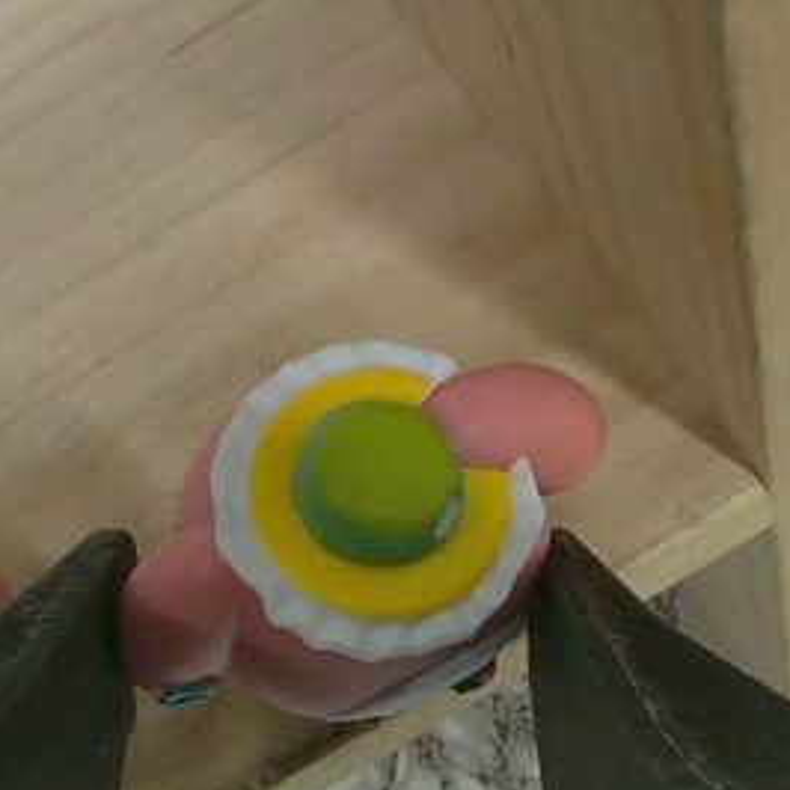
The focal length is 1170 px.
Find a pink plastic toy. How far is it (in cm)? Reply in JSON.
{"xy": [351, 556], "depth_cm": 12.5}
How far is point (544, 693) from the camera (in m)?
0.134
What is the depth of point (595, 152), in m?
0.142
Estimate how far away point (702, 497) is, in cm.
16.1
